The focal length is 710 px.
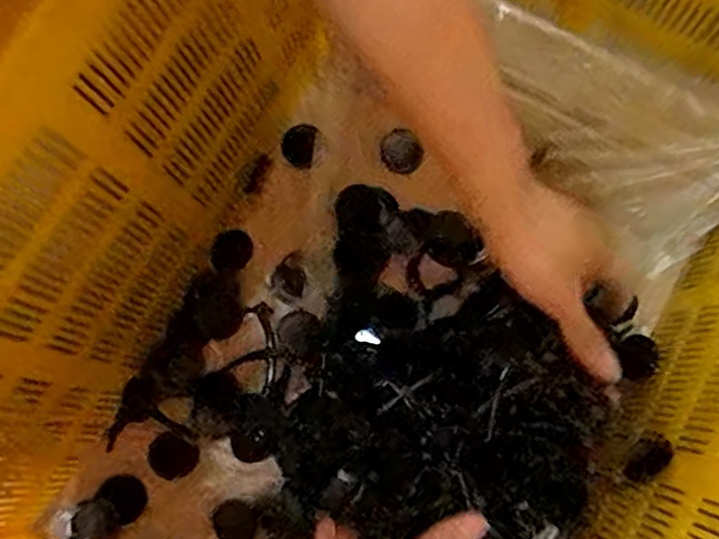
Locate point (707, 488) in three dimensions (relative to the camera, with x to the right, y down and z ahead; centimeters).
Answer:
(19.1, 12.0, 37.7)

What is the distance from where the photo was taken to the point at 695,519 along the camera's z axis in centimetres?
37.6

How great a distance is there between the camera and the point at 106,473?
52.4 cm

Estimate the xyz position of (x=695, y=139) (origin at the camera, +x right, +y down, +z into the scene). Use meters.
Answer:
(0.242, -0.093, 0.496)

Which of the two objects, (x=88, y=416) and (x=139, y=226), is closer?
(x=139, y=226)

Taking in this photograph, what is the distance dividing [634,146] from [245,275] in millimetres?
306

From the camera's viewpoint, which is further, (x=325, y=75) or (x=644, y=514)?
(x=325, y=75)

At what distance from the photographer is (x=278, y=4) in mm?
470

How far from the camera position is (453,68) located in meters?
0.322

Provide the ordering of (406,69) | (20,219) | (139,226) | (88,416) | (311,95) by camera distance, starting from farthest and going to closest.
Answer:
1. (311,95)
2. (88,416)
3. (139,226)
4. (20,219)
5. (406,69)

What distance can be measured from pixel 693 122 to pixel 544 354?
197 millimetres

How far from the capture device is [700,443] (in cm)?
40.6

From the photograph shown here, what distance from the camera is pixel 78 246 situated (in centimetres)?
41.5

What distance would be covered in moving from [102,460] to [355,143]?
302 millimetres

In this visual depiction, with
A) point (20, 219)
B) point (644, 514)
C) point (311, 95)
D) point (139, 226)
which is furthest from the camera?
point (311, 95)

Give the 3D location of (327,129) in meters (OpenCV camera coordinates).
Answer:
(-0.024, -0.111, 0.564)

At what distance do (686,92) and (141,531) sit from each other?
49.8 centimetres

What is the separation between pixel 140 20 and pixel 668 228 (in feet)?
1.273

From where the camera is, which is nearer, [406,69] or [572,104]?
[406,69]

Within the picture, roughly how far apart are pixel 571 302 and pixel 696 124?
20.7 centimetres

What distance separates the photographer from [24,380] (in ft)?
1.406

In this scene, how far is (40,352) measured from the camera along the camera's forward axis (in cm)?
43.1

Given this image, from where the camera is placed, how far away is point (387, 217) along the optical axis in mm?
562
